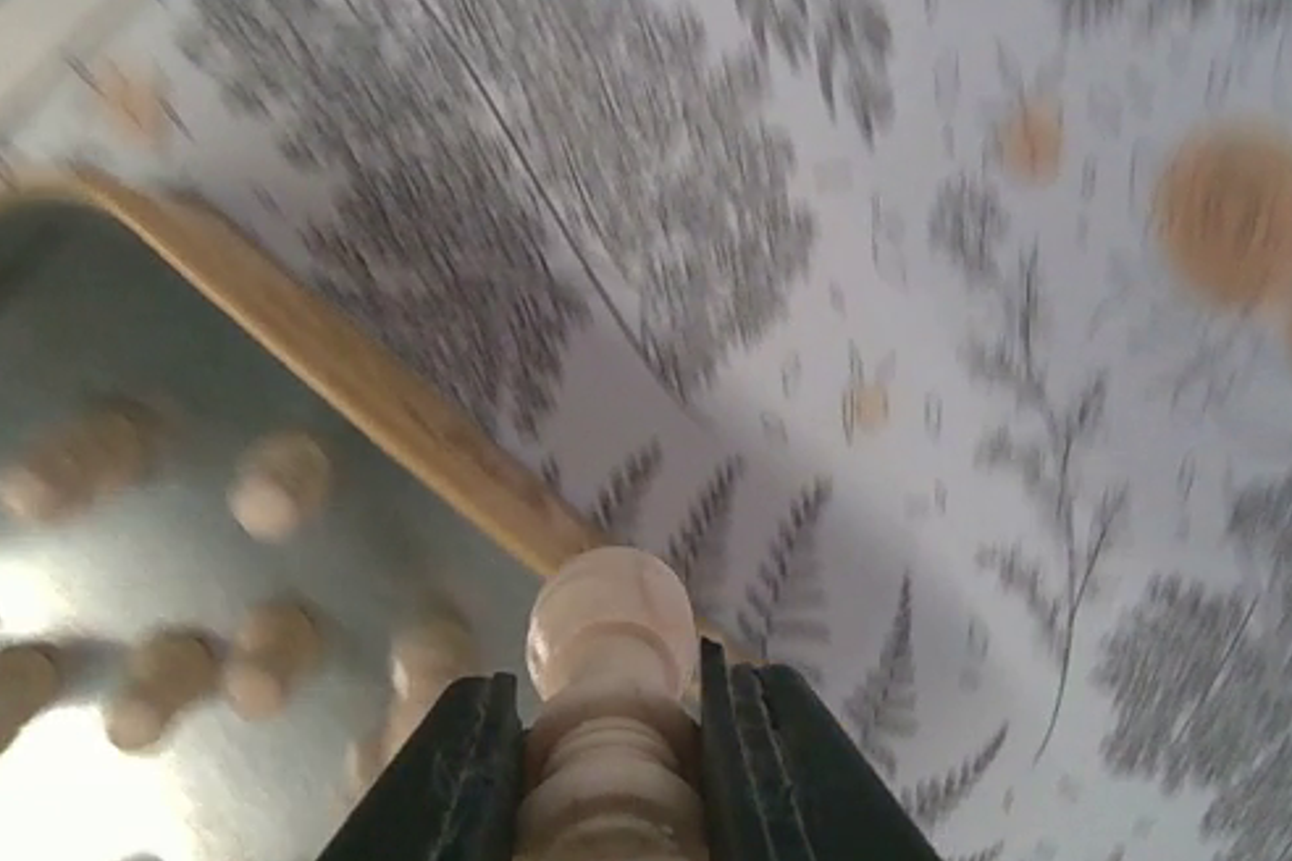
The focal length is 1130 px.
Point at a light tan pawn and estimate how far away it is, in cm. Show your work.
Location: (279, 639)
Edges: (234, 705), (303, 608)
Size in pixels = sqrt((303 - 234)^2 + (705 - 608)^2) = 119 px
Real size ≈ 2.3 cm
Depth = focal length * real size / size in pixels = 1130 * 2.3 / 119 = 21.8 cm
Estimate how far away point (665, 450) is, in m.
0.235
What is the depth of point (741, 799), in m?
0.075
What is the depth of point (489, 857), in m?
0.078
